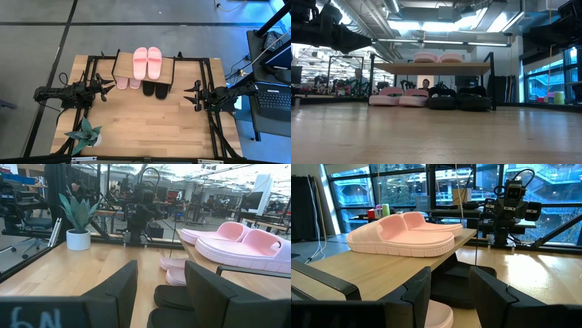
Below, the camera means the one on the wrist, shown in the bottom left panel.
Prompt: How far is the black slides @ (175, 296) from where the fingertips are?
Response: about 291 mm

